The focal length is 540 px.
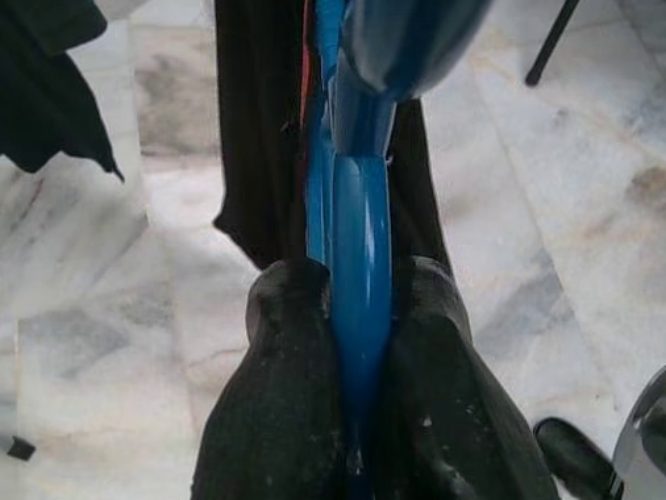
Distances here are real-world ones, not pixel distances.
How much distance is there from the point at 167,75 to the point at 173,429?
0.673m

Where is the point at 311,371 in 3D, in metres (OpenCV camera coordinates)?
(-0.003, 0.015, 0.064)

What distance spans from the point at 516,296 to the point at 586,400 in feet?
0.569

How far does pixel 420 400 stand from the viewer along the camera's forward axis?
0.061m

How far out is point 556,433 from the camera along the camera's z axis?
0.709 metres

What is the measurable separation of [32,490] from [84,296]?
0.297 meters

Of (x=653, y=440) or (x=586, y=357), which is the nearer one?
(x=653, y=440)

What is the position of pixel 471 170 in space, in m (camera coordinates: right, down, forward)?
(0.239, -0.136, 0.933)

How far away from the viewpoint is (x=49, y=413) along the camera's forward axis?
0.791 m

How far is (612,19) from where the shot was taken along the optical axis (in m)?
1.054

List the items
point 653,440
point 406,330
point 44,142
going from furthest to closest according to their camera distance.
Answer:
point 44,142, point 653,440, point 406,330

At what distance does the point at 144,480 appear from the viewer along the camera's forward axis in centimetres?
74.6

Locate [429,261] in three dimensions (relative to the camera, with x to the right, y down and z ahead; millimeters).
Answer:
(16, 2, 91)

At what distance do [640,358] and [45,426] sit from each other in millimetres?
881

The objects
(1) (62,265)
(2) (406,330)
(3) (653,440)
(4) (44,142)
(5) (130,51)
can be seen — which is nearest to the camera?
(2) (406,330)

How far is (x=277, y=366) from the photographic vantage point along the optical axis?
2.54 inches

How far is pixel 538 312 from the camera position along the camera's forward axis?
0.814 meters

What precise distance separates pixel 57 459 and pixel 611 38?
119.9 cm

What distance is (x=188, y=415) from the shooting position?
0.780 meters

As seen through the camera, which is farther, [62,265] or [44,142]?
[62,265]

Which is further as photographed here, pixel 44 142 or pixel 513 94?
pixel 513 94

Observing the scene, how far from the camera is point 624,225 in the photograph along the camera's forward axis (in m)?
0.869

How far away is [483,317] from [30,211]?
80.1 centimetres
